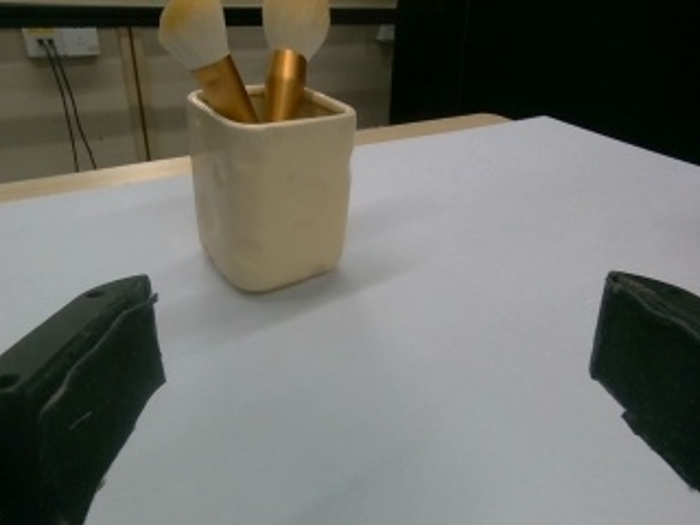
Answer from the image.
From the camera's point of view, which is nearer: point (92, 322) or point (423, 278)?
Point (92, 322)
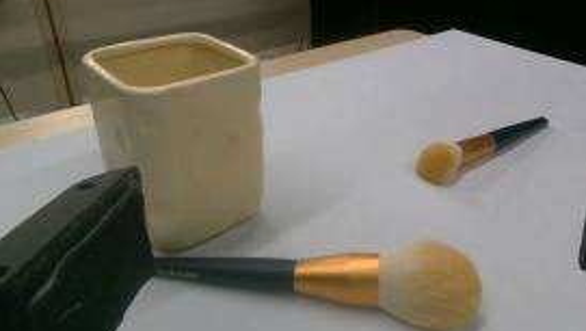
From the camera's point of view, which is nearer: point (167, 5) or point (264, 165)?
Point (264, 165)
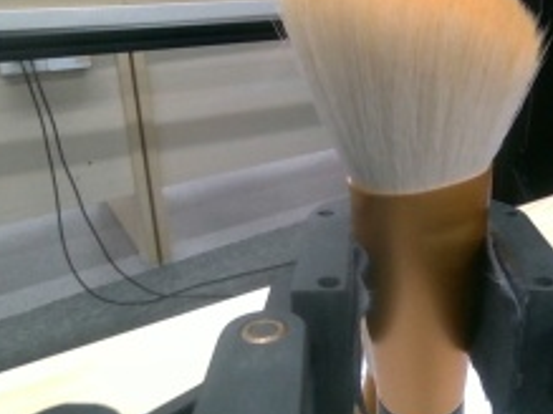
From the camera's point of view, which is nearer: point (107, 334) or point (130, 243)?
Point (107, 334)
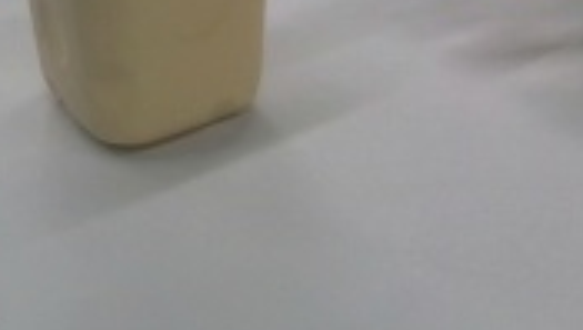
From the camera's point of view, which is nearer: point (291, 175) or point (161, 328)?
Point (161, 328)
